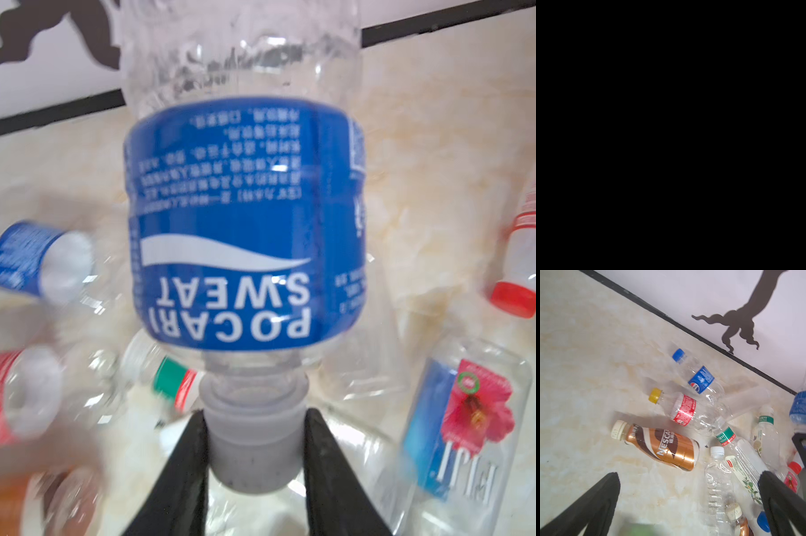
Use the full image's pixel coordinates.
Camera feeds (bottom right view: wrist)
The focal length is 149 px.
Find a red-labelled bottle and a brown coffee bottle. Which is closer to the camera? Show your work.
Red-labelled bottle: pixel (683, 410), depth ~ 30.3 cm
Brown coffee bottle: pixel (664, 447), depth ~ 26.5 cm
Compare the depths: 26.5 < 30.3
Closer: brown coffee bottle
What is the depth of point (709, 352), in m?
0.472
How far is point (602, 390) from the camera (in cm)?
30.1
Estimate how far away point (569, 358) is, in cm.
29.3
